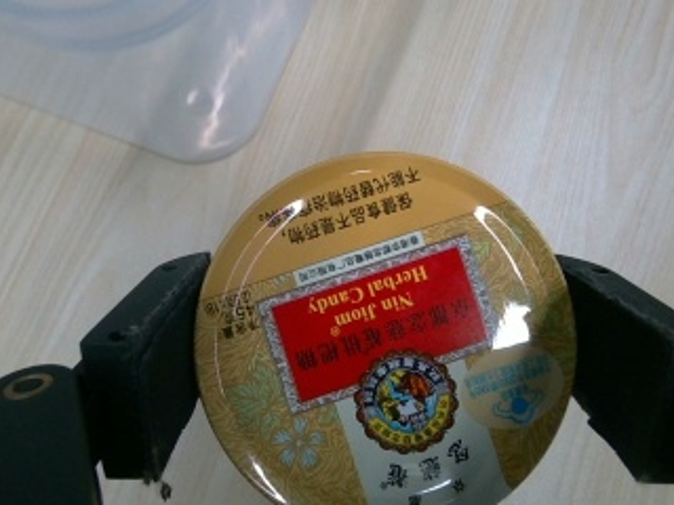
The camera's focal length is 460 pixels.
Q: I want to know how far the round gold candy tin near (386,325) is from the camera.
A: 3.1 inches
Q: For point (538,268) and point (453,26), whose distance to the camera is larger?
A: point (453,26)
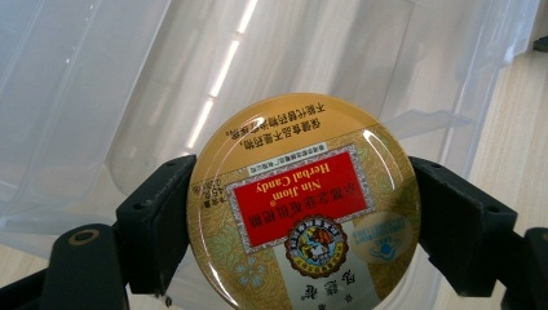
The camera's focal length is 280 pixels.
Q: I want to know how far the round gold candy tin near (303,208) is from the camera.
A: 3.1 inches
Q: For point (406,171) and point (128,173), whose distance to the camera is larger?
A: point (128,173)
